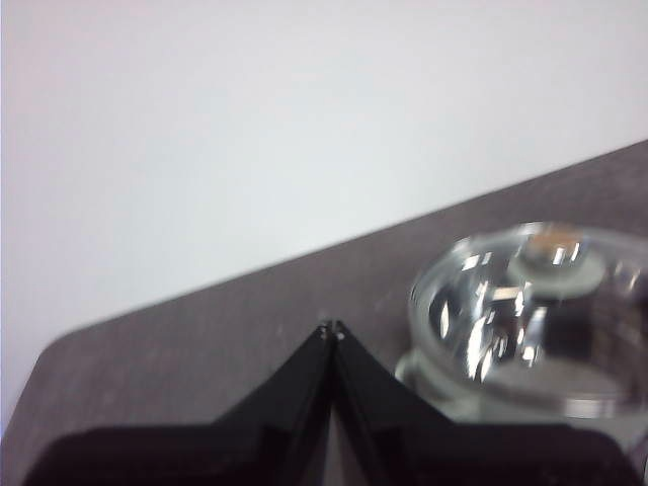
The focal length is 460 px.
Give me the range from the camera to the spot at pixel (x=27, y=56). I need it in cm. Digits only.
62.9

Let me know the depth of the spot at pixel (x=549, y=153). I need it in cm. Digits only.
92.0

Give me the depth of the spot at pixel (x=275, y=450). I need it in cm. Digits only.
6.2

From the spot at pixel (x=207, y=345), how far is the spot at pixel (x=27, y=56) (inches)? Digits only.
18.6

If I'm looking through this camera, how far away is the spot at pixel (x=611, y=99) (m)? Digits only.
0.906

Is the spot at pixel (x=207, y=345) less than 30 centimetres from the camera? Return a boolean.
false

